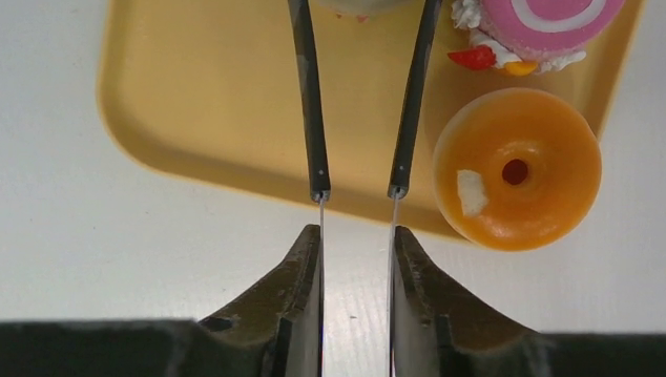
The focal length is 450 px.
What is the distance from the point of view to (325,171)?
138mm

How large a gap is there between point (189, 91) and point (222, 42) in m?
0.027

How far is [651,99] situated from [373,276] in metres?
0.162

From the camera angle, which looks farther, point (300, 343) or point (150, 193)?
point (150, 193)

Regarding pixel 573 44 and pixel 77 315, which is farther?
pixel 77 315

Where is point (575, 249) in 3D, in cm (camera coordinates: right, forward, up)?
(12.4, 22.3, -3.1)

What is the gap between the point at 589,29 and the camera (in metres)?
0.166

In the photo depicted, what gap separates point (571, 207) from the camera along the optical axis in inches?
7.09

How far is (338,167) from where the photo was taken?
0.215m

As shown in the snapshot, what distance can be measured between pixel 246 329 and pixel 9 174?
205 millimetres

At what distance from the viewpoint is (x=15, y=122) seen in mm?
215

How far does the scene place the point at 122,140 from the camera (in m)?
0.207

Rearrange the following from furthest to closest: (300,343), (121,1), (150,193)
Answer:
1. (150,193)
2. (121,1)
3. (300,343)

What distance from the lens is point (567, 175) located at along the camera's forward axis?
0.178m

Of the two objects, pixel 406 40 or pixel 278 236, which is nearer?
pixel 406 40

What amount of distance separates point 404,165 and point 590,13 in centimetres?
10.1

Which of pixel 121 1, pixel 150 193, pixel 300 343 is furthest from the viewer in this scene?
pixel 150 193

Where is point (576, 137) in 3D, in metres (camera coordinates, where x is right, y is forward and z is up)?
(0.098, 0.174, 0.021)

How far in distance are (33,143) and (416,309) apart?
0.209 m

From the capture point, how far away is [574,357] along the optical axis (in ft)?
0.104

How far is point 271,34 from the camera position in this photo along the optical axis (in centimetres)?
20.3

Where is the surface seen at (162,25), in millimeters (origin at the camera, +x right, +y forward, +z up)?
(-75, 203, 72)

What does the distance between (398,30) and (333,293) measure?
130mm
